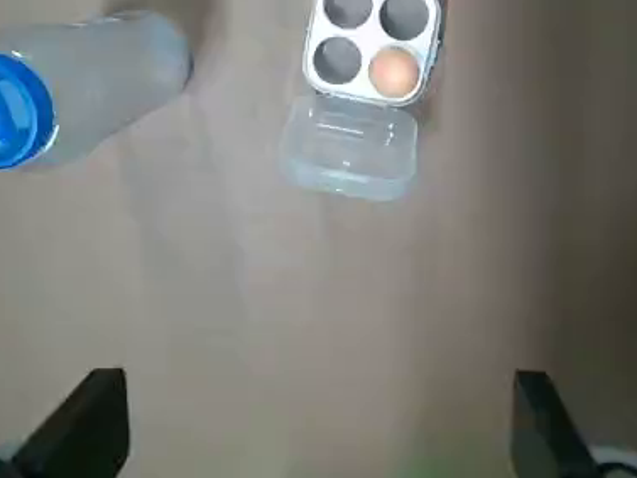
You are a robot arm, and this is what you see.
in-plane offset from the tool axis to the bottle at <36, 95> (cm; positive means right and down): (-17, -6)
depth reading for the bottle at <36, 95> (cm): 36
